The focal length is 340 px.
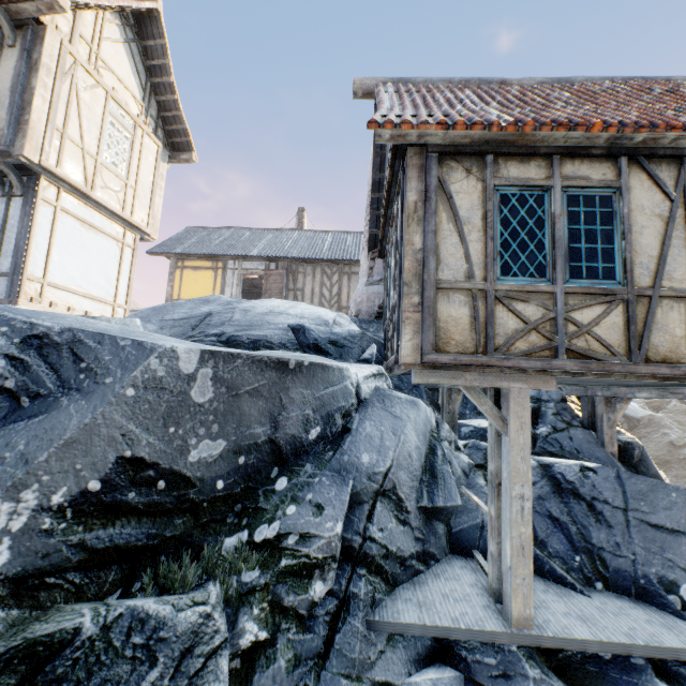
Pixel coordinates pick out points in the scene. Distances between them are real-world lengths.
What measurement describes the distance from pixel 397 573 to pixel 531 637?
165cm

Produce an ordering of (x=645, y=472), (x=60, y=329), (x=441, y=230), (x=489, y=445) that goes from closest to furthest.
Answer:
(x=60, y=329) → (x=441, y=230) → (x=489, y=445) → (x=645, y=472)

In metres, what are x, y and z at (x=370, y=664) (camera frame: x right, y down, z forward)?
(0.32, 3.72, 3.97)

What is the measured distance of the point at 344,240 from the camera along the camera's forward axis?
62.5ft

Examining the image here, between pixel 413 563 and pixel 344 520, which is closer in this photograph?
pixel 344 520

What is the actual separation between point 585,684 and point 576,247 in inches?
217

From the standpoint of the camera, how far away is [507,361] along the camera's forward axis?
4.24m

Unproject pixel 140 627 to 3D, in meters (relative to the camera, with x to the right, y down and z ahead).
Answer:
(-1.57, 2.21, 2.66)

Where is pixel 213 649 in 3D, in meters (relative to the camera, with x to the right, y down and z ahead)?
(-1.08, 2.56, 2.87)

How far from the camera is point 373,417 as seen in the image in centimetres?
528

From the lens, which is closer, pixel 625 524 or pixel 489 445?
pixel 489 445

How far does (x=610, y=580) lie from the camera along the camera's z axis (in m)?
5.00

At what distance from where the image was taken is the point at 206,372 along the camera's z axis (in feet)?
11.7

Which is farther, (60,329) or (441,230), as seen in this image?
(441,230)

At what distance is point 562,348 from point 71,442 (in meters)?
5.19

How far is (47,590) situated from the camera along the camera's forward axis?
9.33ft

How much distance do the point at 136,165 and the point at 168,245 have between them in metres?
8.60

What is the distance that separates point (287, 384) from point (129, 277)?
8343 mm

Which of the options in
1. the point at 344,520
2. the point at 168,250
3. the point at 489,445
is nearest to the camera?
the point at 344,520

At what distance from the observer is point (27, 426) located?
272 centimetres

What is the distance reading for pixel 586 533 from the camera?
17.9 feet

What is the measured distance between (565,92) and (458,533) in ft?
26.9

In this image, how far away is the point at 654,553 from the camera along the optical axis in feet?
16.4
